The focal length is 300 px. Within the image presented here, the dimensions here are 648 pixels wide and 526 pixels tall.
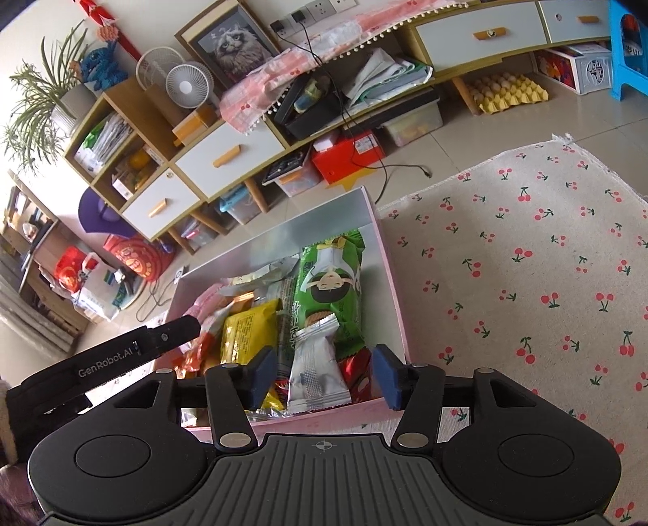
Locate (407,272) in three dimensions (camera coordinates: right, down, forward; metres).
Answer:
(0.068, -0.006, 0.244)

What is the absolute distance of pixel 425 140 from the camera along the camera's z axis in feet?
2.971

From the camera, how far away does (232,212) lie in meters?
1.145

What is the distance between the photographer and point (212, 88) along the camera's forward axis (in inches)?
33.40

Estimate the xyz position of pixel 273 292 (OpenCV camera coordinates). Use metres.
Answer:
(-0.045, 0.012, 0.259)

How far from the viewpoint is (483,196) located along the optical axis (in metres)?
0.245

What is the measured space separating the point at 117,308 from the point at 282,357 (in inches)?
71.55

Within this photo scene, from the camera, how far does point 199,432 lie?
0.567ft

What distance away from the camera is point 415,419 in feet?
0.209

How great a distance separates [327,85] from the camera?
2.654ft

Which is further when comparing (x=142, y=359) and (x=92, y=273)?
(x=92, y=273)

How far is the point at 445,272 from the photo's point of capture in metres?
0.223

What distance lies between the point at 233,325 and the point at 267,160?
2.804ft

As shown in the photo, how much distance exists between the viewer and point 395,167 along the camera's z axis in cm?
89.9

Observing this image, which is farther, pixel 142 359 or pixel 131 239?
pixel 131 239

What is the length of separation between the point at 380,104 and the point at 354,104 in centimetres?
8.0

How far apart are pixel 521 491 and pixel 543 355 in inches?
5.93

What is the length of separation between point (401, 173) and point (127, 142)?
3.136 ft

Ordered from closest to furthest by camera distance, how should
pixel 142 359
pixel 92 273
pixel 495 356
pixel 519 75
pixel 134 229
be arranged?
pixel 142 359, pixel 495 356, pixel 519 75, pixel 134 229, pixel 92 273

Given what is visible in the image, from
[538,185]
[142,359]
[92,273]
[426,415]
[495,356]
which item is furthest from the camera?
[92,273]

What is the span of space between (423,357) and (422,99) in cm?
89.1

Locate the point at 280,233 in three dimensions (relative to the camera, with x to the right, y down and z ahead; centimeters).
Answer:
(-4.6, -4.7, 30.5)

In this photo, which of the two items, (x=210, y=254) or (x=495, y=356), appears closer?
(x=495, y=356)
